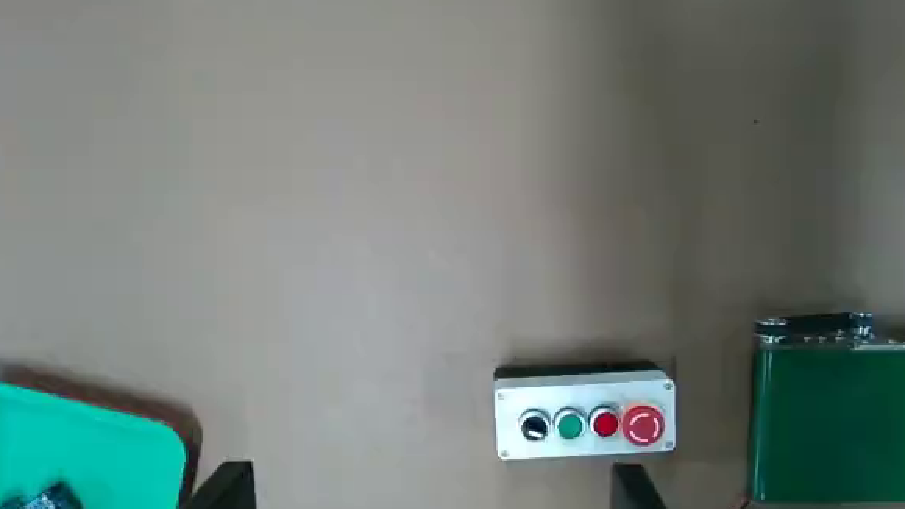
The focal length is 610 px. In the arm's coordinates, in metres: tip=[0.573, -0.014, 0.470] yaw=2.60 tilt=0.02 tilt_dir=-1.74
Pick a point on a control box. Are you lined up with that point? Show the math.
Control box: pixel (613, 412)
Going straight down, the gripper lands at: (472, 276)
Gap right in the picture ≈ 0.132 m
Gap up in the picture ≈ -0.120 m
Picture right, in the arm's axes = (cos(yaw), sin(yaw)) = (cos(2.60), sin(2.60)) = (-0.857, 0.516)
Picture up, in the arm's axes = (-sin(yaw), cos(yaw)) = (-0.516, -0.857)
Move = gap right × picture right + gap up × picture up = 0.132 × (-0.857, 0.516) + (-0.120) × (-0.516, -0.857) = (-0.051, 0.171) m
Target = tip + move = (0.573, -0.014) + (-0.051, 0.171) = (0.522, 0.157) m
Length of the move = √((-0.051)² + 0.171²) = 0.178 m
Lined up (within 0.02 m)? 0.178 ≥ 0.02, so no
